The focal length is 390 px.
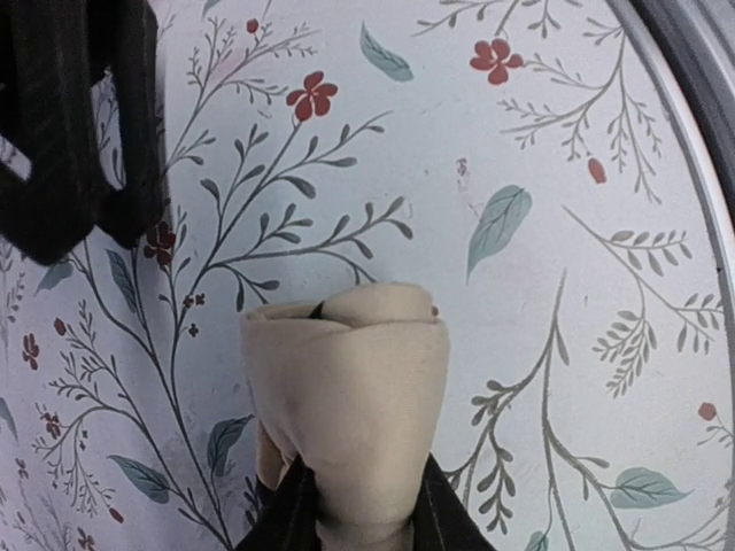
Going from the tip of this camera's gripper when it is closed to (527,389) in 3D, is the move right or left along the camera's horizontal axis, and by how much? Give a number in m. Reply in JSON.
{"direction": "right", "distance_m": 0.046}

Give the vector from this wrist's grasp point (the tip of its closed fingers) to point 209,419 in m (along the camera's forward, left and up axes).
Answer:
(0.021, 0.051, 0.003)

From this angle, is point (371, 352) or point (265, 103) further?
point (265, 103)

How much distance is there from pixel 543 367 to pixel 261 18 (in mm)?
161

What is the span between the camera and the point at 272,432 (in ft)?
0.288

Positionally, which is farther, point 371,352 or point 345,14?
point 345,14

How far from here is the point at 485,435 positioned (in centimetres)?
10.1

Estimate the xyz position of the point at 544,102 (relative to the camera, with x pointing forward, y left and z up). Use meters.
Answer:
(0.109, -0.058, 0.053)

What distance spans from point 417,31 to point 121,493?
20.8 centimetres

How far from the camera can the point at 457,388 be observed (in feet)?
0.340

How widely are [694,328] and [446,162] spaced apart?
96 millimetres

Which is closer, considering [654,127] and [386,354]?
[386,354]

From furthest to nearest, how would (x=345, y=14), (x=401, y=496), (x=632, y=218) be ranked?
(x=345, y=14) > (x=632, y=218) > (x=401, y=496)

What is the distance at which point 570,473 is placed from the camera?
0.310 ft

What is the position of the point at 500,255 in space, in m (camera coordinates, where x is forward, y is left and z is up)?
(0.106, -0.038, 0.004)

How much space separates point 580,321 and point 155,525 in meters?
0.166

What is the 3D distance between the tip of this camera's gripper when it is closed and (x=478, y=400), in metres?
0.036

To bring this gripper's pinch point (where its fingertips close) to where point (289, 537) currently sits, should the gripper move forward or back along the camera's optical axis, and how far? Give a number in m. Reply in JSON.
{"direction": "back", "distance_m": 0.034}

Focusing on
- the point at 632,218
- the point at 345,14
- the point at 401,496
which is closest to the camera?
the point at 401,496

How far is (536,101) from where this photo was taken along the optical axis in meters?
0.109

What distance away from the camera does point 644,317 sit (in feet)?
0.315

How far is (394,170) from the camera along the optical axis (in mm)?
114

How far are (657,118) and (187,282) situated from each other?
0.170m

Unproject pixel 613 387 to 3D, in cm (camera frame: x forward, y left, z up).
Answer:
(9.5, -7.3, -3.4)

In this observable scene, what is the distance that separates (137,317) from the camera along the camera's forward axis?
0.124 m

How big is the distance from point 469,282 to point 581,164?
5.2 centimetres

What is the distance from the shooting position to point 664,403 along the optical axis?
91 millimetres
